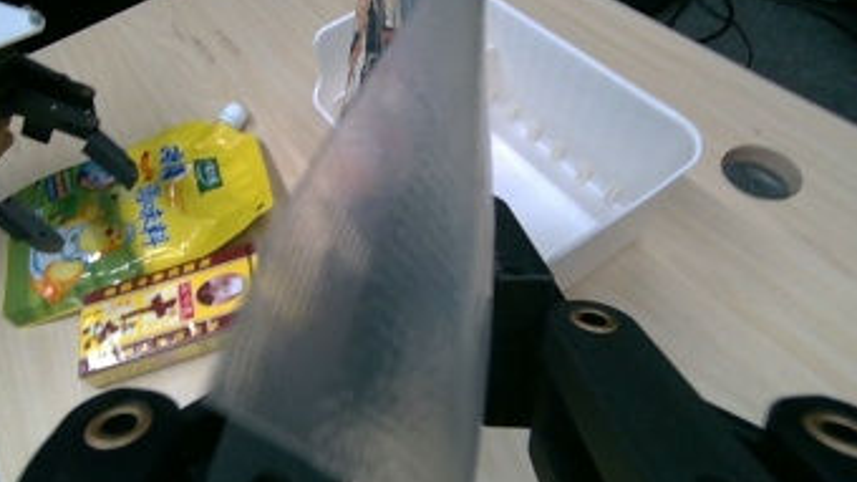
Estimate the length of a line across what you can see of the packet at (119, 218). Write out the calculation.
Actual span ≈ 19.9 cm
Edges: (9, 265), (264, 157)
Span in pixels = √((264 − 9)² + (265 − 157)²) = 277 px
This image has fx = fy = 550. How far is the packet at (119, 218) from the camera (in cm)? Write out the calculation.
Depth = focal length × actual span / span in pixels = 550 × 19.9 / 277 = 39.5 cm
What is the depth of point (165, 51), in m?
0.56
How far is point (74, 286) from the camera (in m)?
0.37
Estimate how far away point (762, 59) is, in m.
1.31
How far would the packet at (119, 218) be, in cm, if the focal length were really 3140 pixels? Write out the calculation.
Depth = focal length × actual span / span in pixels = 3140 × 19.9 / 277 = 225.6 cm
